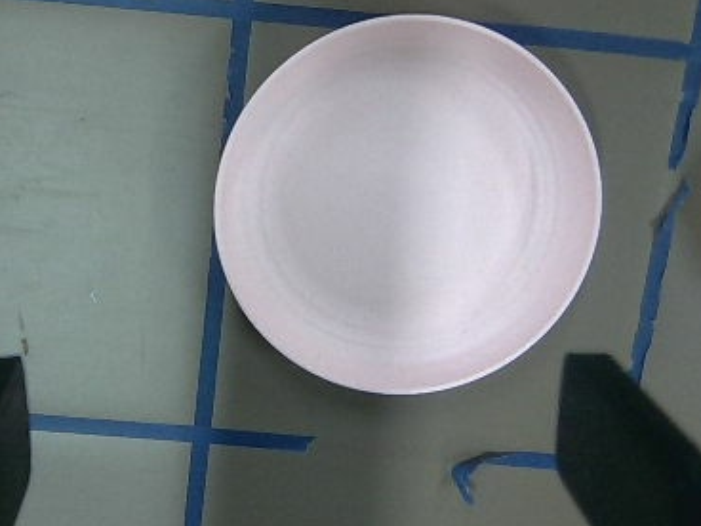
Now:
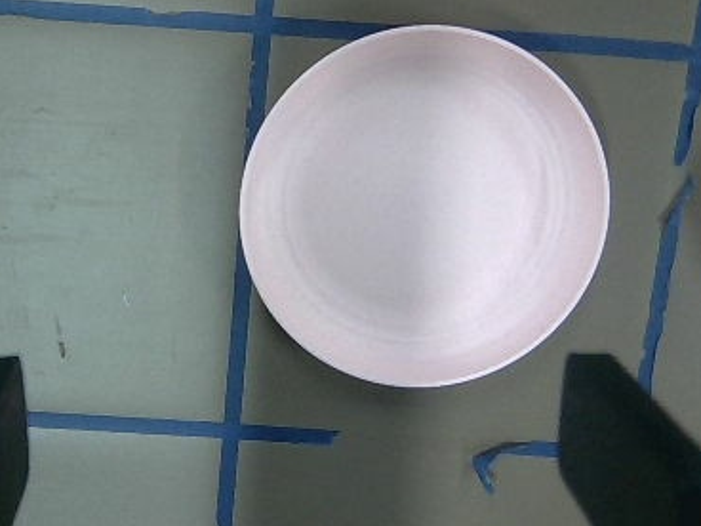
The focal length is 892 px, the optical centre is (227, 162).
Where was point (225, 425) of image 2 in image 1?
[195, 429]
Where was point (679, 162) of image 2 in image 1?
[673, 165]
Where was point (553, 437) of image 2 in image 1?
[538, 444]
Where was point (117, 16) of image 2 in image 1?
out of view
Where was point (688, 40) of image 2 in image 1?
[687, 38]
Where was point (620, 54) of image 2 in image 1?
[616, 50]
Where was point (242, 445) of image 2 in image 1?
[213, 449]
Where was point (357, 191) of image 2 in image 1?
[338, 187]
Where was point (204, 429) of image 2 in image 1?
[173, 433]
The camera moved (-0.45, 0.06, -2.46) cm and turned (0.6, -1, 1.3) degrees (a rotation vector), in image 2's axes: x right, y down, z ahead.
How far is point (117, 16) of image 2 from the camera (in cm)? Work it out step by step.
In image 1: out of view, so can't triangulate
Depth ≈ 48.2 cm
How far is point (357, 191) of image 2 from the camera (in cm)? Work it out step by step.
In image 1: (338, 187)
Lens distortion: small
Corrected for the turn = (338, 187) rotated by (-0.6, 1, -1.3) degrees = (355, 194)
Parallax in y = 194 − 191 = 3 px, too small to triangulate
Depth ≈ 49.4 cm
